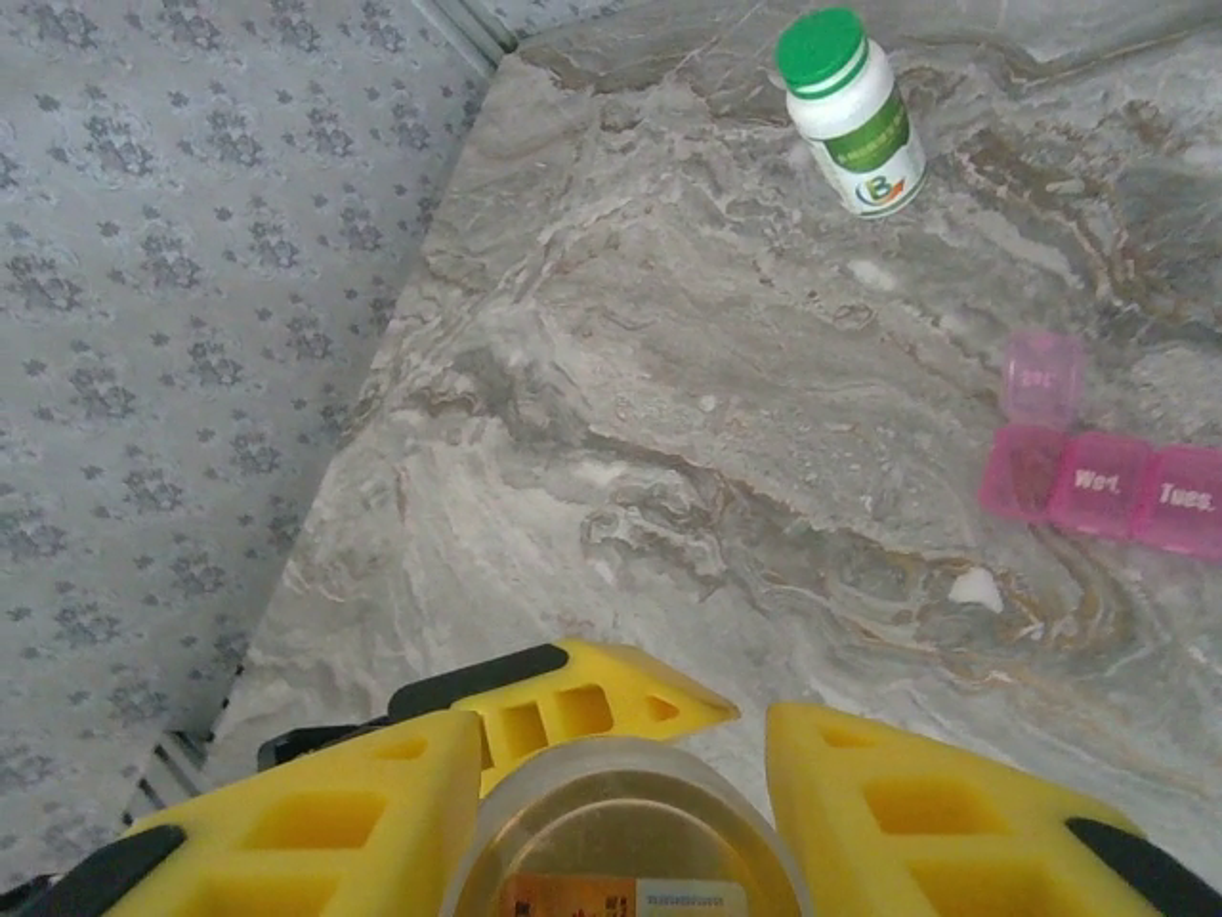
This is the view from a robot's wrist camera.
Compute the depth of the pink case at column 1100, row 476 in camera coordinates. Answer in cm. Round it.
29 cm

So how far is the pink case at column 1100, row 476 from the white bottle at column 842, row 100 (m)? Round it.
0.20 m

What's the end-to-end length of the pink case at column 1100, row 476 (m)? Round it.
0.04 m

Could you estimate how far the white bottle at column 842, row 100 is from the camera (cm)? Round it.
35 cm

